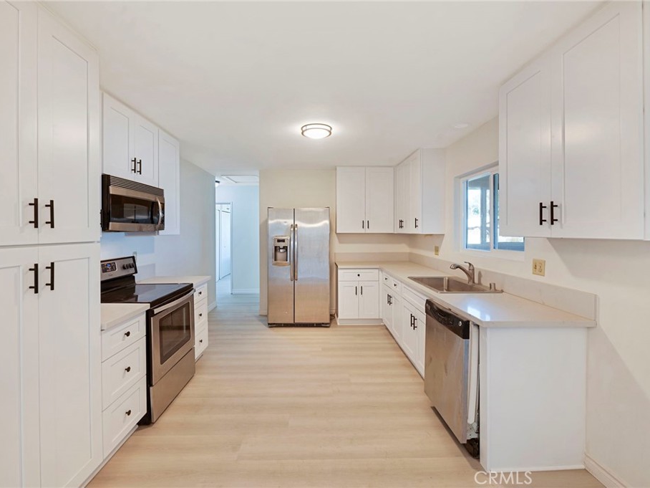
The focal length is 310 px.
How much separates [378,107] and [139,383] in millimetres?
2700

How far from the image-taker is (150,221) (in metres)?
2.65

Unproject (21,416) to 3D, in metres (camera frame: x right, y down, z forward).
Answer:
(-1.24, 0.70, 1.21)

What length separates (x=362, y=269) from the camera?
4.48 m

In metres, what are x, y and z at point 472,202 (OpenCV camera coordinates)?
(1.63, -0.46, 3.45)

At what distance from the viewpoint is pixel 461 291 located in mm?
2844

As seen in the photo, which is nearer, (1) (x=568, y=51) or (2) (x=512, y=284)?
(1) (x=568, y=51)

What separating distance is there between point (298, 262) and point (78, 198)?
3.10 m

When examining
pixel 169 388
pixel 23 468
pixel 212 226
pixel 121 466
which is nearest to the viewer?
pixel 23 468

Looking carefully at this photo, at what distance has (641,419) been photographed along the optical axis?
5.01 feet

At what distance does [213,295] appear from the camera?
5.44m

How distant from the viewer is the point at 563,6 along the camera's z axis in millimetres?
1402

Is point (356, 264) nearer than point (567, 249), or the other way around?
point (567, 249)

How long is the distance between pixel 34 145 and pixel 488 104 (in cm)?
287

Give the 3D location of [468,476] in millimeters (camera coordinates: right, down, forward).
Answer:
(815, 1328, 1768)

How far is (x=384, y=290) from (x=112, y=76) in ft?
12.2

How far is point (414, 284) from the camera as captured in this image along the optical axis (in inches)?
118

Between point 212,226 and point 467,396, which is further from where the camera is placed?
point 212,226

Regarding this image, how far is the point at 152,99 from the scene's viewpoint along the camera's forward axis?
2295 millimetres

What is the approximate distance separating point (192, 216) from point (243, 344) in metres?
2.09

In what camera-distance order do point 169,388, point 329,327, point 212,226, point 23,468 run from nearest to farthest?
point 23,468
point 169,388
point 329,327
point 212,226

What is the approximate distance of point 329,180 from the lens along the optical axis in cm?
506

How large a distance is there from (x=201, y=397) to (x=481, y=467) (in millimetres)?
2088
